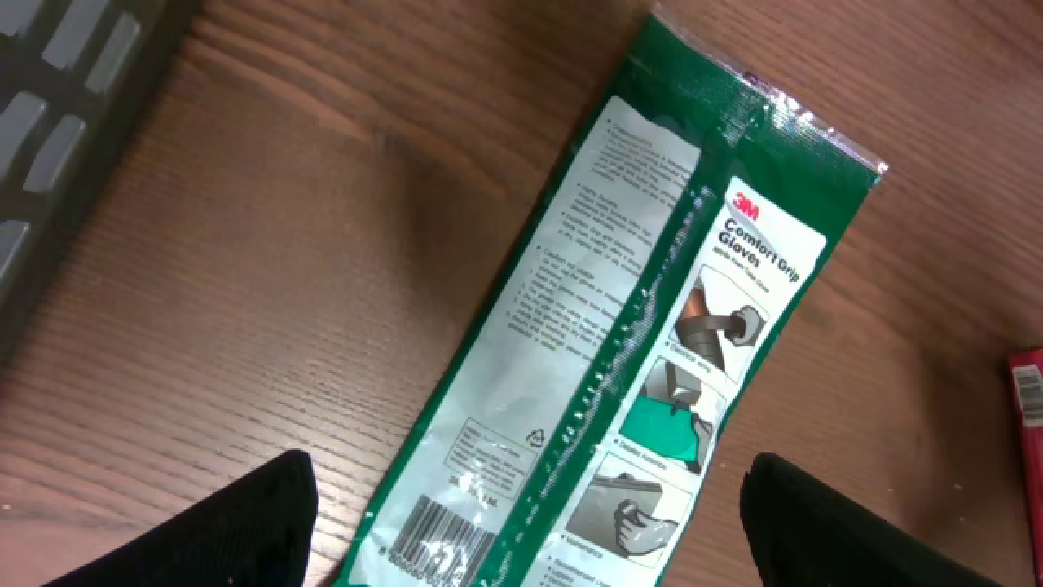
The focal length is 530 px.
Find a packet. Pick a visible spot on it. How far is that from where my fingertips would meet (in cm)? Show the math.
Where the fingertips would meet: pixel (520, 482), depth ~ 9.5 cm
Packet: pixel (538, 494), depth ~ 22.5 cm
Ahead = object depth - fingertip depth = 22.5 - 9.5 = 13.0 cm
Right of the fingertips ~ 0.6 cm
Down from the fingertips ~ 5.2 cm
Straight-line distance = sqrt(ahead**2 + right**2 + down**2) = sqrt(13.0**2 + 0.6**2 + 5.2**2) = 14.0 cm
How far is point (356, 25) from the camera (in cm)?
22.9
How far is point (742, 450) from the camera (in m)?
0.27
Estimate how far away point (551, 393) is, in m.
0.23
